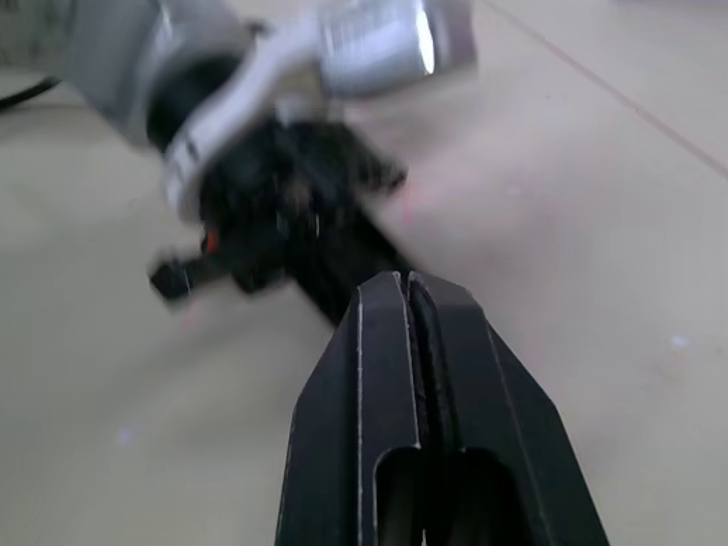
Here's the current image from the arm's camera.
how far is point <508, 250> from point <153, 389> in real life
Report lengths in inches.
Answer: It's about 5.8 in.
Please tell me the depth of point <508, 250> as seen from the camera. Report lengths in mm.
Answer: The camera is 234 mm from point <508, 250>.
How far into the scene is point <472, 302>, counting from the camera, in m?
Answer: It's roughly 0.080 m from the lens.
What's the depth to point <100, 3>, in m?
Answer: 0.169 m, roughly.
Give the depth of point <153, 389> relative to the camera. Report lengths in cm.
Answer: Depth: 19.1 cm.
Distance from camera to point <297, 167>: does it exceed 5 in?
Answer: yes
